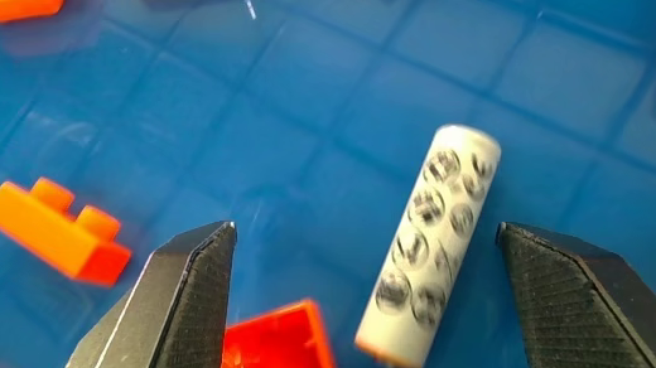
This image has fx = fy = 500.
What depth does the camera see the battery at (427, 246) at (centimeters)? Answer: 10 cm
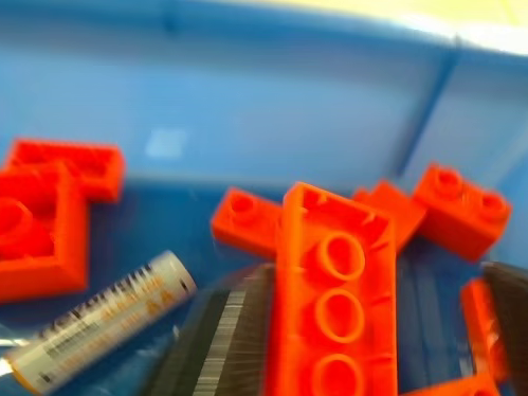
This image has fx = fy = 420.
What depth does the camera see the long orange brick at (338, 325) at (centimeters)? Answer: 10 cm
